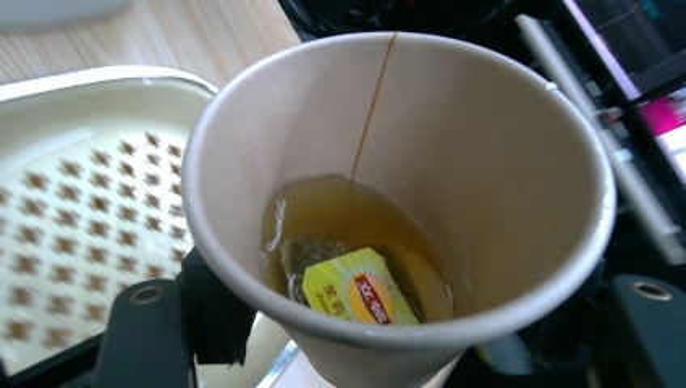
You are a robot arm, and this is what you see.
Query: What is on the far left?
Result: A cream tray with brown spots
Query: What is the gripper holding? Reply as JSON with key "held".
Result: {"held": "paper cup"}
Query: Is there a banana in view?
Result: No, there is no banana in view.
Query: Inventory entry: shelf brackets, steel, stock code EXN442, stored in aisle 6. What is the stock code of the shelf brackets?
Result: The stock code of the shelf brackets is EXN442.
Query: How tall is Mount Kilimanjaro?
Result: Mount Kilimanjaro is about 5,895 metres tall.
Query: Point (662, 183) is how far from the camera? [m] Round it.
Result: 1.5 m
